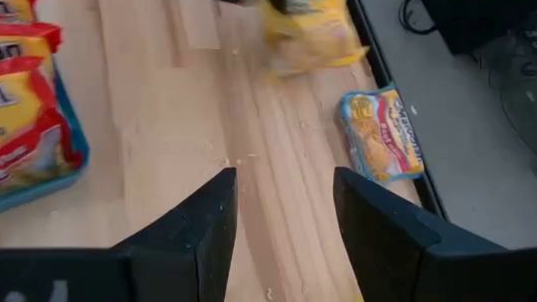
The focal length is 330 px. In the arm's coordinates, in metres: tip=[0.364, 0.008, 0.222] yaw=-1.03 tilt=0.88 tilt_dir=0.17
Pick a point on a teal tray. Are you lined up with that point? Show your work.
Teal tray: at (30, 195)
Spot straight below the gripper: (168, 239)
Gap right in the image ≈ -0.110 m
Gap up in the image ≈ 0.022 m
Image right, in the arm's axes = (cos(yaw), sin(yaw)) = (cos(-1.03), sin(-1.03)) = (0.515, -0.857)
Image up, in the arm's axes = (-sin(yaw), cos(yaw)) = (0.857, 0.515)
Move = gap right × image right + gap up × image up = -0.110 × (0.515, -0.857) + 0.022 × (0.857, 0.515) = (-0.038, 0.106) m
Goal = tip + move = (0.364, 0.008) + (-0.038, 0.106) = (0.326, 0.114) m
Distance to move = √((-0.038)² + 0.106²) = 0.113 m
Lined up (within 0.02 m)? 0.113 ≥ 0.02, so no
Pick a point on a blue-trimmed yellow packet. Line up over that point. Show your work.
Blue-trimmed yellow packet: at (384, 146)
Spot straight below the gripper: (168, 239)
Gap right in the image ≈ 0.260 m
Gap up in the image ≈ 0.124 m
Image right, in the arm's axes = (cos(yaw), sin(yaw)) = (cos(-1.03), sin(-1.03)) = (0.515, -0.857)
Image up, in the arm's axes = (-sin(yaw), cos(yaw)) = (0.857, 0.515)
Move = gap right × image right + gap up × image up = 0.260 × (0.515, -0.857) + 0.124 × (0.857, 0.515) = (0.240, -0.159) m
Goal = tip + move = (0.364, 0.008) + (0.240, -0.159) = (0.604, -0.151) m
Distance to move = √(0.240² + (-0.159)²) = 0.288 m
Lined up before moving (within 0.02 m)? 0.288 ≥ 0.02, so no
